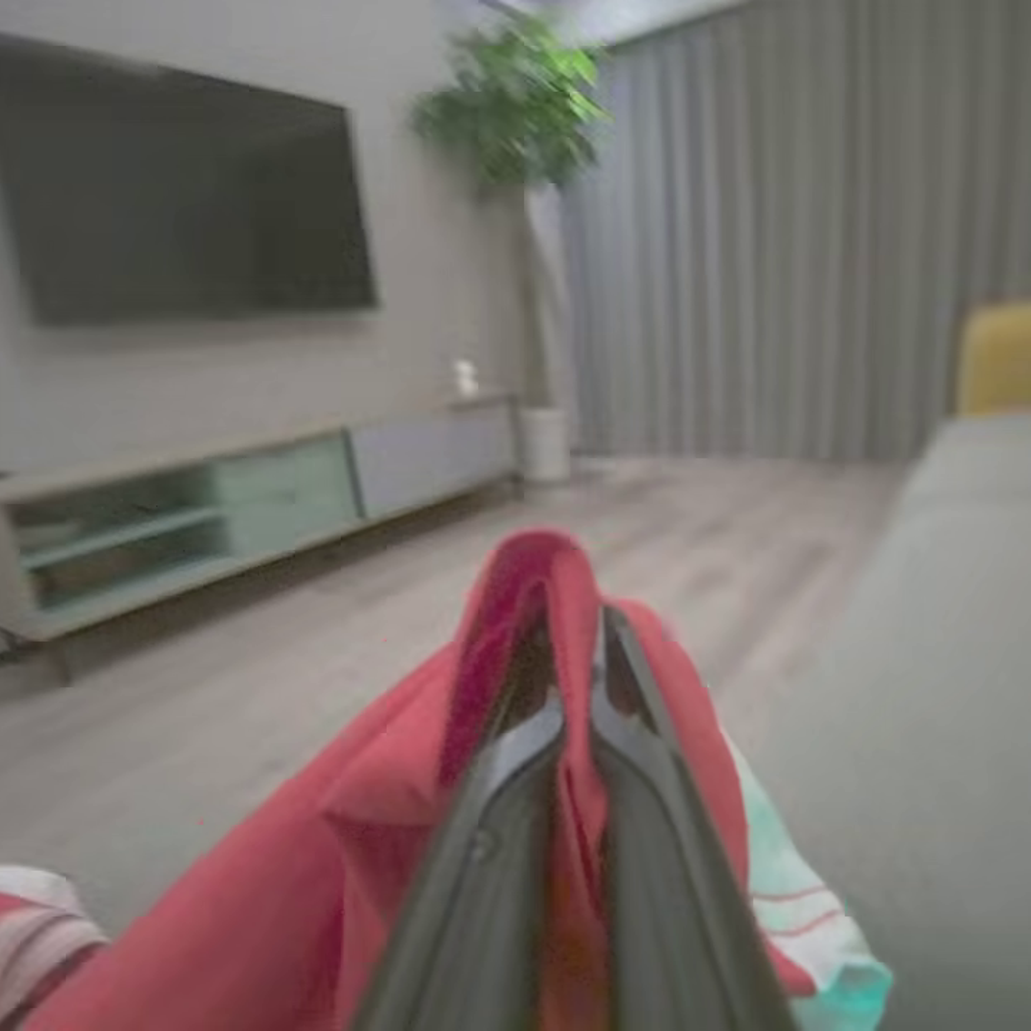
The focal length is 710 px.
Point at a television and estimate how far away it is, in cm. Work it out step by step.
Pixel: (178, 188)
Edges: (166, 68), (178, 316)
Apparent span = √((178 - 166)² + (316 - 68)²) = 248 px
Physical span ≈ 71.9 cm
Distance from the camera = focal length · physical span / apparent span = 710 · 71.9 / 248 = 205.8 cm
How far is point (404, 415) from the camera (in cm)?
253.9
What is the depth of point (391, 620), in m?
1.981
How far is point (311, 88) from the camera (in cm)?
249.8
